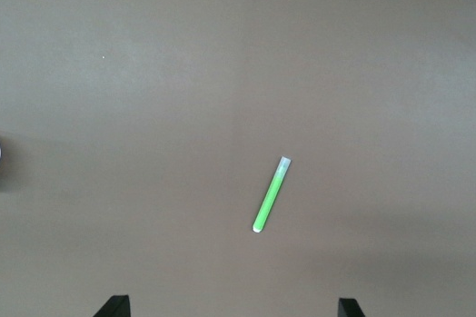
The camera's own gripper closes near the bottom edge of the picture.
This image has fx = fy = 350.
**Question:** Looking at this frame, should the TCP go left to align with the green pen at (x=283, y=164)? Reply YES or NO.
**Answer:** NO.

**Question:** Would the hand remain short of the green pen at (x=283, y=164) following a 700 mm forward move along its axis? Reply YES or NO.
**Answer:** NO.

